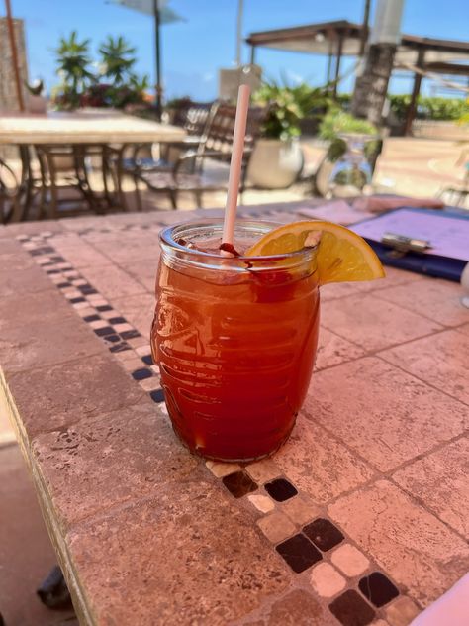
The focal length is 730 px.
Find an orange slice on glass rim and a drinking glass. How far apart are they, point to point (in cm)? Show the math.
Orange slice on glass rim: pixel (330, 250), depth ≈ 40.2 cm
Drinking glass: pixel (233, 340), depth ≈ 37.1 cm
Gap across the image ≈ 7.2 cm
Depth gap = 40.2 − 37.1 = 3.1 cm
Distance = √(gap across the image² + depth gap²) = √(7.2² + 3.1²) = 7.8 cm
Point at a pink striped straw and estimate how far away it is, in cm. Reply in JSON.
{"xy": [235, 164], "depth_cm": 36.2}
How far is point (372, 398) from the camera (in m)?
0.468
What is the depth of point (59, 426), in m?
0.425
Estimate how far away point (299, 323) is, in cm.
38.4
